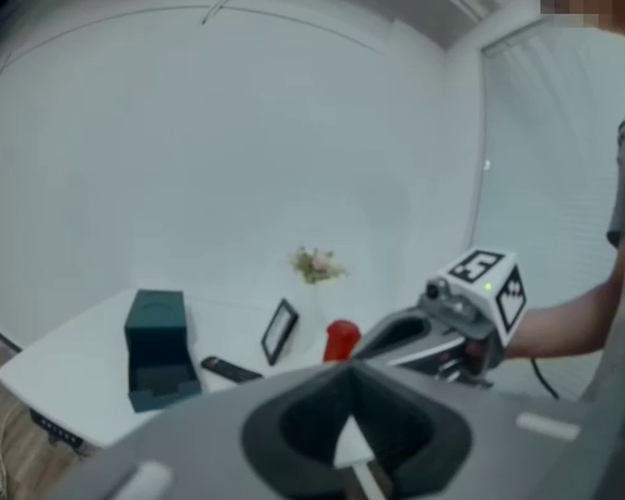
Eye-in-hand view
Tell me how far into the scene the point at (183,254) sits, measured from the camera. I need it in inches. It's about 26.8 inches away.
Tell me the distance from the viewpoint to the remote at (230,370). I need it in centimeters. It's about 36.7 centimeters away.
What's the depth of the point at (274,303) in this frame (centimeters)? 73.0 centimeters, roughly.
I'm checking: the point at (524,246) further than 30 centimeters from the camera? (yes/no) Yes.
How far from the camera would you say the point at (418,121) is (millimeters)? The point at (418,121) sits about 645 millimeters away.
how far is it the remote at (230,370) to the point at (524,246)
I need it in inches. They're about 36.1 inches apart.
